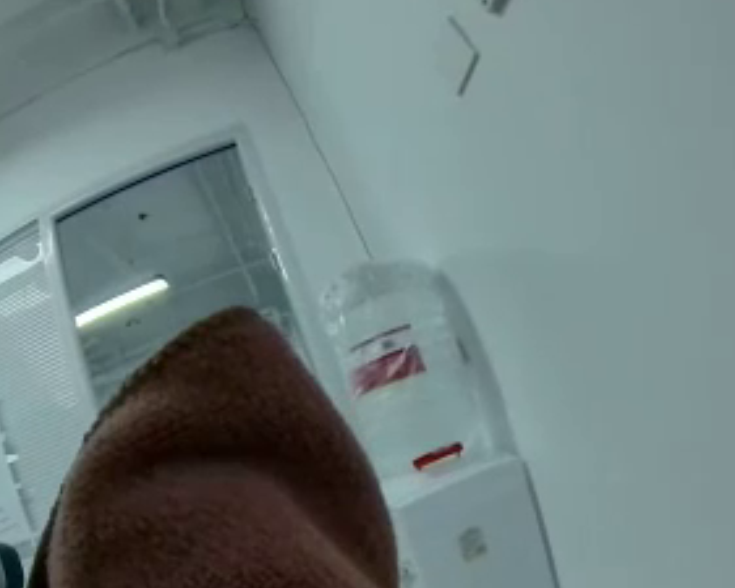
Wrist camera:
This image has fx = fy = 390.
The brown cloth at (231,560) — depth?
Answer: Roughly 6.5 centimetres from the viewpoint.
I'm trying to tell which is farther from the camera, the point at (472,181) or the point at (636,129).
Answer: The point at (472,181) is farther.
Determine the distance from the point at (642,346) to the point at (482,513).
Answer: The distance is about 43.8 centimetres.
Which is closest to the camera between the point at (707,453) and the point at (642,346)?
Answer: Should be the point at (707,453).
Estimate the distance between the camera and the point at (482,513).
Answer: That's 64.5 centimetres.
